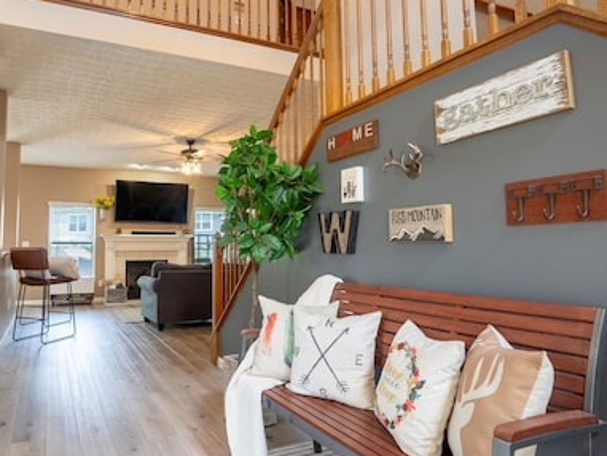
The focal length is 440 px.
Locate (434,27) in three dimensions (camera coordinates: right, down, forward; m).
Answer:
(0.98, -1.56, 3.59)

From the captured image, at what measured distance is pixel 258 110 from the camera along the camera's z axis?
16.9 feet

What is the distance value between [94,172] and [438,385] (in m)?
8.29

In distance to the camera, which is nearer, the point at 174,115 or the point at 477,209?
the point at 477,209

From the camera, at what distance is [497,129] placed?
5.99 ft

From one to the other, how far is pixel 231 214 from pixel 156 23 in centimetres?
184

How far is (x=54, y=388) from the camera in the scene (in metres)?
3.13

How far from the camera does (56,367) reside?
144 inches

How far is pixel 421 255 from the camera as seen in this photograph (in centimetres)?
217

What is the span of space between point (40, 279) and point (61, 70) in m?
2.46

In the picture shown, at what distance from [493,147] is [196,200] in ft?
26.9

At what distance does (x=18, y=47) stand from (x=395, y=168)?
3123 millimetres

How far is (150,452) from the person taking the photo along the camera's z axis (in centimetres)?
227

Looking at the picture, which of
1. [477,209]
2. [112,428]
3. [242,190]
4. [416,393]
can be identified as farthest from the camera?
[242,190]

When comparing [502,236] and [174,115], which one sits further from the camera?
[174,115]

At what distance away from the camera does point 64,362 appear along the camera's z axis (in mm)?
3817

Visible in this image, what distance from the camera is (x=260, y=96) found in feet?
15.4

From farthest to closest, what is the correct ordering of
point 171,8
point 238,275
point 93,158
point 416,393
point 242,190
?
point 93,158 > point 171,8 > point 238,275 > point 242,190 > point 416,393

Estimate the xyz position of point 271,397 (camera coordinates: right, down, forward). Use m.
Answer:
(-0.16, 0.78, 2.04)

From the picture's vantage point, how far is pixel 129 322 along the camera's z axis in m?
5.89

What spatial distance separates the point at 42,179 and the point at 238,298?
6.20 metres

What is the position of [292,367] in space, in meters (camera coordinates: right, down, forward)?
(-0.07, 0.68, 2.17)

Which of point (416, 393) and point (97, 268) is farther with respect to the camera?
point (97, 268)
